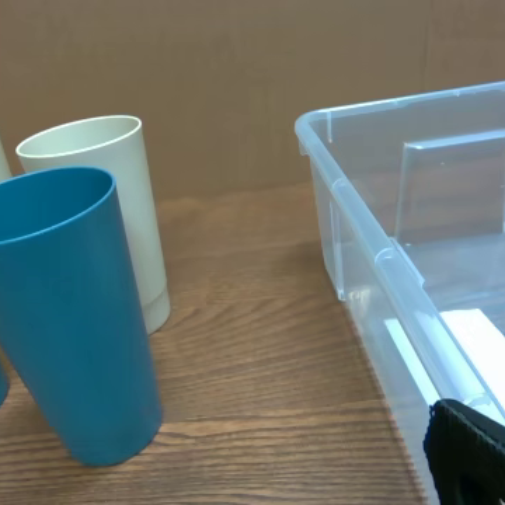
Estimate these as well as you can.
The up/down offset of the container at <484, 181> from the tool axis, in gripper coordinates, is 45 mm down.
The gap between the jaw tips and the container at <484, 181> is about 401 mm.
